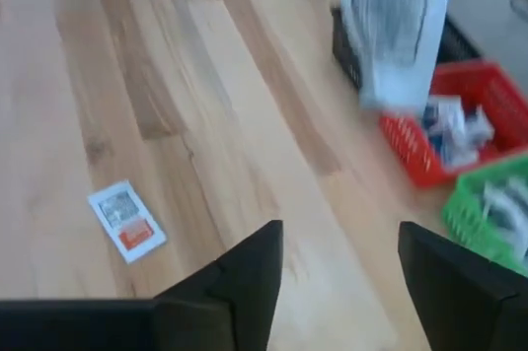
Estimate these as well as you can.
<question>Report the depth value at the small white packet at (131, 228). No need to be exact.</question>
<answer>The camera is 24 cm from the small white packet at (131, 228).</answer>
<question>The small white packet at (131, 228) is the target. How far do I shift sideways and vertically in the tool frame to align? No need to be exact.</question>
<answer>The in-plane displacement from the gripper axis to the small white packet at (131, 228) amounts to 15 cm left and 7 cm down.</answer>
